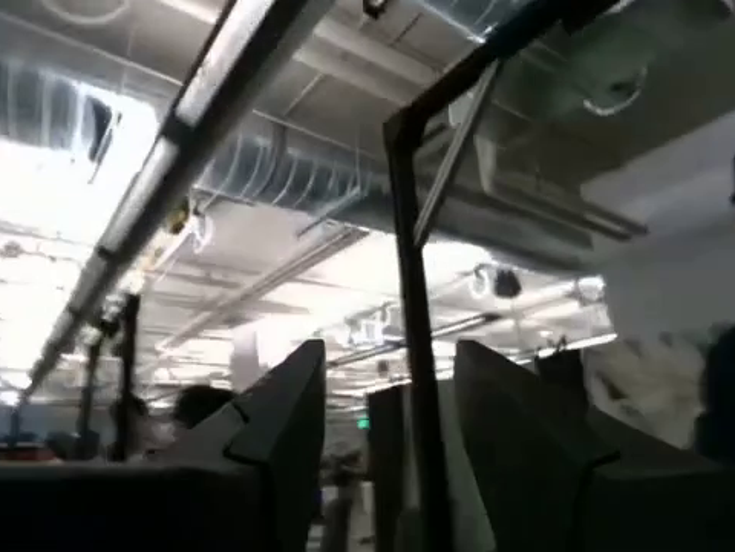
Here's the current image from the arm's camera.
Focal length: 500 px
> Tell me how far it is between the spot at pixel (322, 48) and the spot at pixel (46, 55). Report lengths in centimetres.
approx. 119.9 cm
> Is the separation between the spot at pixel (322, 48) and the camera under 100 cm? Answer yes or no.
no
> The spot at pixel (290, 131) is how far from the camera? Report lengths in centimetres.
approx. 286.6 cm
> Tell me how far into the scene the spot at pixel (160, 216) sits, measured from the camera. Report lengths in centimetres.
approx. 220.9 cm
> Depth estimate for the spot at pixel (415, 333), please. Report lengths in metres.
approx. 0.758 m
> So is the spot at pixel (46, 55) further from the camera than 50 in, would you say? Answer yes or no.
yes
